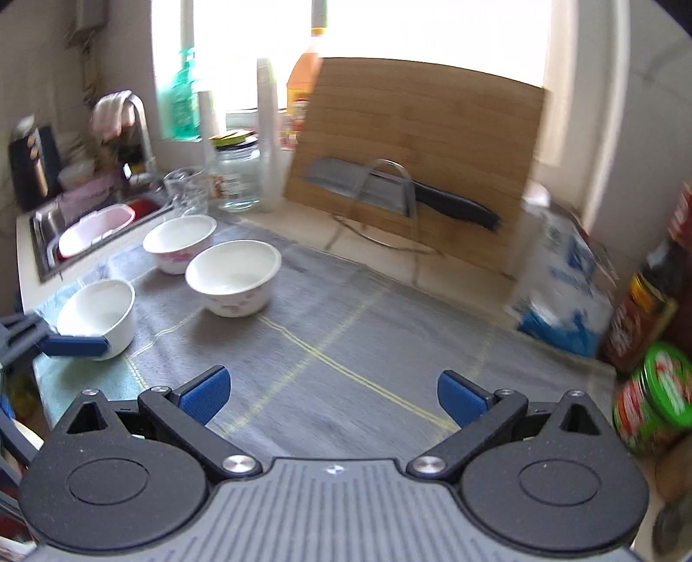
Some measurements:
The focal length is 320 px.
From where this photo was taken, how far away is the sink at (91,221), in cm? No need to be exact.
63 cm

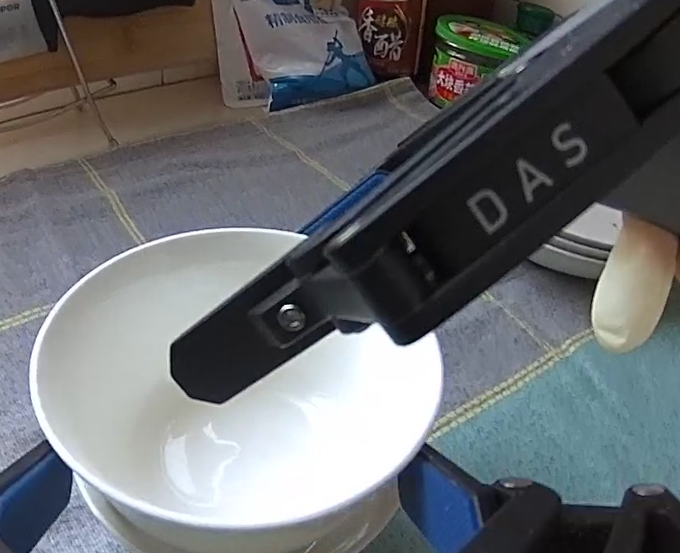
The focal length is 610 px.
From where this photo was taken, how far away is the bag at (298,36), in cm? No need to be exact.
51 cm

